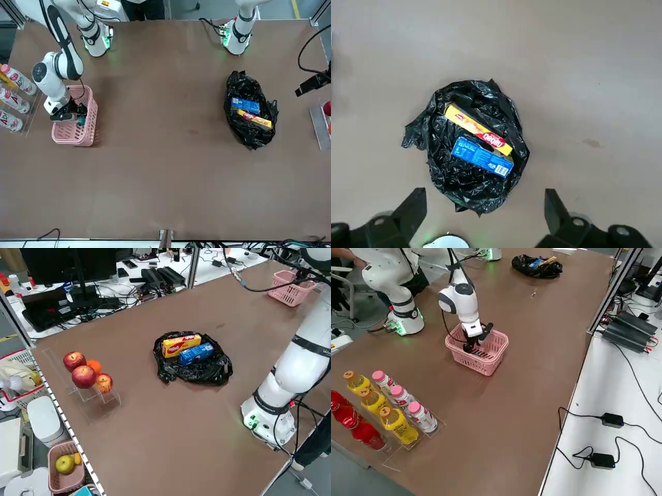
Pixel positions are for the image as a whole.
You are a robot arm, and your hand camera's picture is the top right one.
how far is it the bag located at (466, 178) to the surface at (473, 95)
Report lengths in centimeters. 27.5 cm.
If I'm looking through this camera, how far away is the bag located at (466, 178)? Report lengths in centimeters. 63.7 cm.
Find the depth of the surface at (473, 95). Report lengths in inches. 20.4 in.
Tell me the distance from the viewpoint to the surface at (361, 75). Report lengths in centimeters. 54.9 cm.
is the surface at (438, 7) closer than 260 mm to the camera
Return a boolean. False
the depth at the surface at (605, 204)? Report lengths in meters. 0.721 m.
